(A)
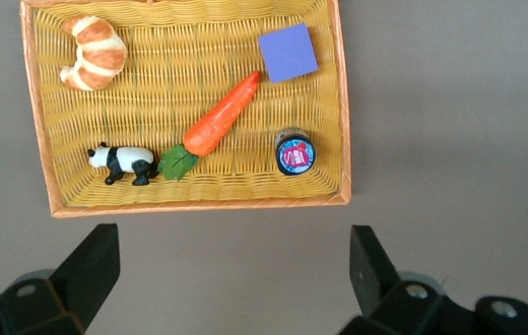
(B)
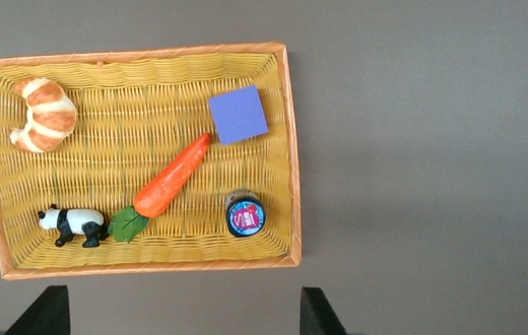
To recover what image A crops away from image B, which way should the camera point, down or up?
Up.

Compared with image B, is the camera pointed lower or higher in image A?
Lower.

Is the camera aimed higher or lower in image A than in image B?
Lower.

